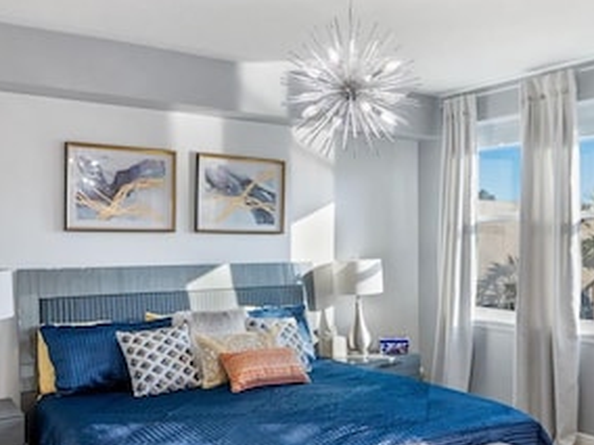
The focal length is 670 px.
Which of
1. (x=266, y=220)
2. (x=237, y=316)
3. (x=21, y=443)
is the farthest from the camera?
(x=266, y=220)

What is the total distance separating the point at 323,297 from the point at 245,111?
1.51 m

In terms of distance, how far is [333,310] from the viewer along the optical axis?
16.7ft

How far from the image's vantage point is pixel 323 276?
16.4ft

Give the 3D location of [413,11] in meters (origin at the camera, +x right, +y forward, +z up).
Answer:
(0.59, 3.34, 1.06)

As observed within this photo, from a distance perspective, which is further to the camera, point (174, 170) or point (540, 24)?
point (174, 170)

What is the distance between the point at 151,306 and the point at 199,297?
33 centimetres

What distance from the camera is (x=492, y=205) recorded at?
5046 mm

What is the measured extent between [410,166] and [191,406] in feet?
10.1

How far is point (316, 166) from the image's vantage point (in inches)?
198

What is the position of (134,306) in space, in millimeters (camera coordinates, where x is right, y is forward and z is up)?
(-983, 4180, -517)

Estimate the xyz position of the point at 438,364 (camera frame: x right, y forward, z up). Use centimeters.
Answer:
(114, 525, -114)

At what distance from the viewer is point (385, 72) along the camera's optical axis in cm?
266

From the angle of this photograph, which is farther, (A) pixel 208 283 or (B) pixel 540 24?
(A) pixel 208 283

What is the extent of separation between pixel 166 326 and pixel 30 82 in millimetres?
1535

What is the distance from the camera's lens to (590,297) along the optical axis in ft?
14.1

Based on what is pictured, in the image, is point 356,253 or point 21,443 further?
point 356,253

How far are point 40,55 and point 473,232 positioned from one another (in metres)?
3.16

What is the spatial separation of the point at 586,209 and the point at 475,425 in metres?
2.10

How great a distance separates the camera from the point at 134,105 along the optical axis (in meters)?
4.26

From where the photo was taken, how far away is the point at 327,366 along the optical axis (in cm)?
411

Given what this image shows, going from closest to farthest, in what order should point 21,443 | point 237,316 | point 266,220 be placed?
point 21,443 < point 237,316 < point 266,220

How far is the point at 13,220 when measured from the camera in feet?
13.0
